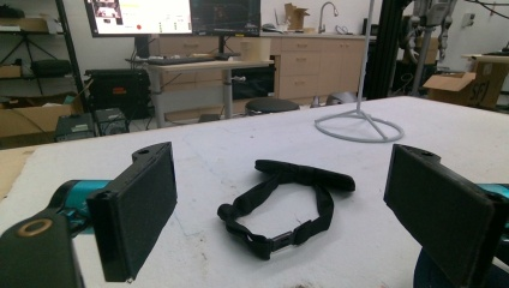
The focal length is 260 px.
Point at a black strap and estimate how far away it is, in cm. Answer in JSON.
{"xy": [287, 172], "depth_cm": 25.6}
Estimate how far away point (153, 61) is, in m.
1.413
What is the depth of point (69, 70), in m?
2.300
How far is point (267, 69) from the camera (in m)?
2.893
